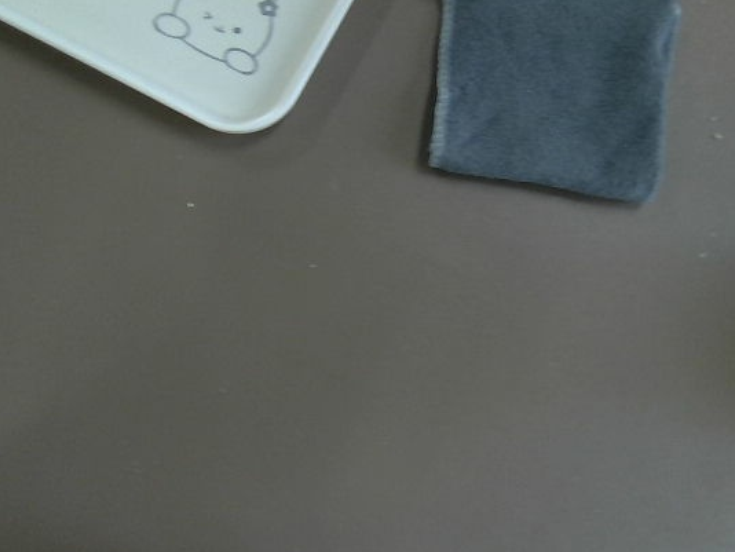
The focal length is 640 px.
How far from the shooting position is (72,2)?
13.64 inches

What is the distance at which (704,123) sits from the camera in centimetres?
34.7

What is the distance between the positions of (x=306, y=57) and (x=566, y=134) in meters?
0.145

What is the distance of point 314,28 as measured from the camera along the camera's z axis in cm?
34.7

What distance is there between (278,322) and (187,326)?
46 millimetres

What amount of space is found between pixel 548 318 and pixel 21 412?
269 mm

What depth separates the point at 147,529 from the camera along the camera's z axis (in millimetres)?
314

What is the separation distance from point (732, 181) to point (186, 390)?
31.3 centimetres

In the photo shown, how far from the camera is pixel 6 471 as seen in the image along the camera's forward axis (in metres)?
0.316

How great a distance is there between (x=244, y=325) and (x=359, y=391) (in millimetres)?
68

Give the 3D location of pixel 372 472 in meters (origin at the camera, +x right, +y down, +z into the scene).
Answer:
(0.002, 0.099, 0.320)

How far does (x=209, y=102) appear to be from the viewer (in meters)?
0.340

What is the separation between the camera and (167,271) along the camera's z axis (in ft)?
1.085

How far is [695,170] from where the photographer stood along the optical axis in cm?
34.3

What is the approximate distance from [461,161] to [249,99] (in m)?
0.117

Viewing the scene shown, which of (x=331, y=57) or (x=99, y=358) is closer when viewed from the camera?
(x=99, y=358)

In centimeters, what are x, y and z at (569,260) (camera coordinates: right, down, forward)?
(10.8, -0.8, 33.6)

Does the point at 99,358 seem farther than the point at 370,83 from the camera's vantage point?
No

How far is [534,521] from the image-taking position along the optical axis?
0.318 metres

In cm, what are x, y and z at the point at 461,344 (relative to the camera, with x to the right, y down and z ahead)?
(4.9, 3.6, 32.9)
